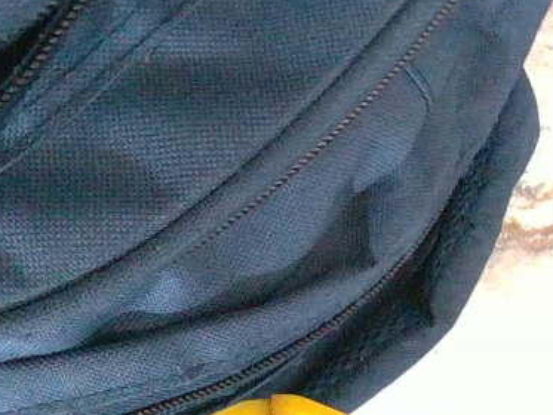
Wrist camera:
### How far would I have to move to get from the spot at pixel (543, 288) to the spot at pixel (547, 381) in a straight line (centimeters)? Roughly is fine. Tell me briefly.
About 4 cm.

### For this image, determine the depth of the spot at pixel (544, 377). I need it in centimeters. Roughly is fine. Tell me briefly.
The camera is 24 cm from the spot at pixel (544, 377).

### Could you estimate how far the spot at pixel (538, 226) is from the camera (centimeters)? Roughly is fine. Tell me briefly.
Roughly 25 cm from the viewpoint.

